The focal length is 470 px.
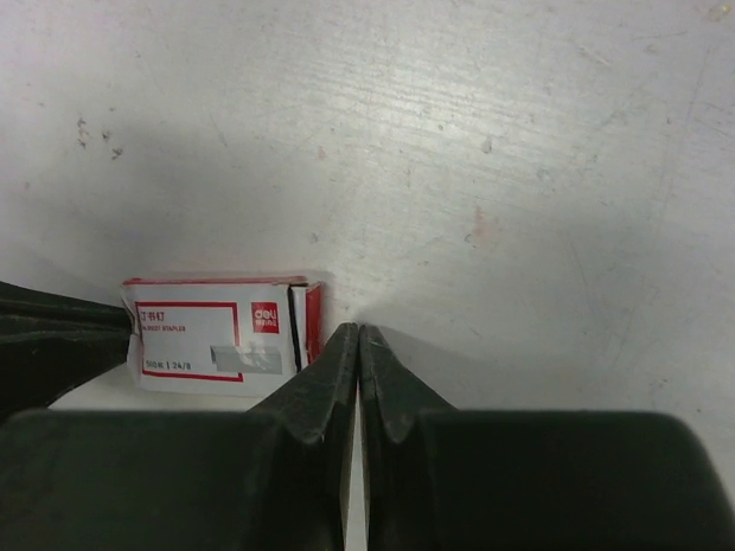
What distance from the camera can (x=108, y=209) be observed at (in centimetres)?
17.2

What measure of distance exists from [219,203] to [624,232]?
4.92 inches

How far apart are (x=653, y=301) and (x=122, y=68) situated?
18.5 cm

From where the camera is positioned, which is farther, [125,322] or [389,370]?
[125,322]

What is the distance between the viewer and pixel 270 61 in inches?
5.75

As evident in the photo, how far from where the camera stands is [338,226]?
148 mm

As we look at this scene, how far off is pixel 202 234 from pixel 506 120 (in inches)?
4.16

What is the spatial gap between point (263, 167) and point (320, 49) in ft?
0.133

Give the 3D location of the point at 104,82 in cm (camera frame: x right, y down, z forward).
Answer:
(-9.3, -6.9, 16.4)

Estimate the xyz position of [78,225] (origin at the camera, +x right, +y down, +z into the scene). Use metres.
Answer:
(-0.110, -0.019, 0.177)

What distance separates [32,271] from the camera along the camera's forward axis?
0.187m

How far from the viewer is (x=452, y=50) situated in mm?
131

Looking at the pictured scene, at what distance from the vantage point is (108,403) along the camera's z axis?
18.6 centimetres

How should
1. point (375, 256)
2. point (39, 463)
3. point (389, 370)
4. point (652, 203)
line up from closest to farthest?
point (39, 463)
point (389, 370)
point (652, 203)
point (375, 256)

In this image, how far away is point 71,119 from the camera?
0.559ft

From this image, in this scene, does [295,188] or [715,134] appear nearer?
[715,134]

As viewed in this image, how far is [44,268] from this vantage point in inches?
7.28

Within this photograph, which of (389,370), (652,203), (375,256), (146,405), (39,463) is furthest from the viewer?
(146,405)

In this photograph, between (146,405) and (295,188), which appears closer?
(295,188)

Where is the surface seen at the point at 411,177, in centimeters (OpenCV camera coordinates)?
(1.3, -2.9, 13.9)

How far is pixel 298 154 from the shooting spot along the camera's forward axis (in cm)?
14.8

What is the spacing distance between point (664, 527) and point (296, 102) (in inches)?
5.60
